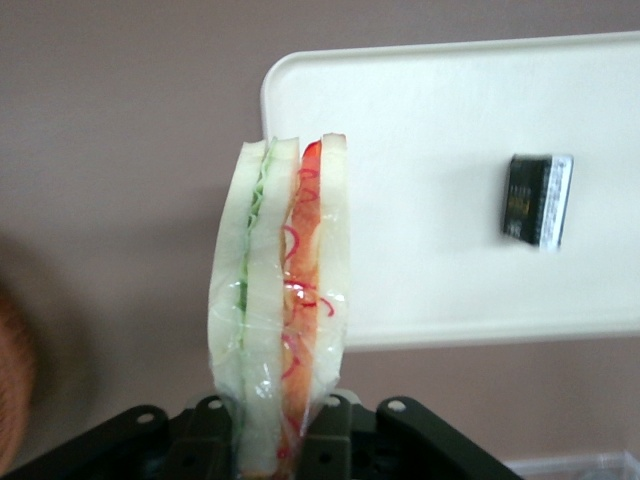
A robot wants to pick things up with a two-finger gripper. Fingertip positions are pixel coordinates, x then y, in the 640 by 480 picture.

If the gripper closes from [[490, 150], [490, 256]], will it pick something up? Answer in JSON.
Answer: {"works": false, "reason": "misses"}

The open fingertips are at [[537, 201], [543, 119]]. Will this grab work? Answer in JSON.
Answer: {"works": false, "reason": "finger_hits_object"}

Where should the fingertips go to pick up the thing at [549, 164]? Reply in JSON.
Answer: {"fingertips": [[526, 251], [541, 145]]}

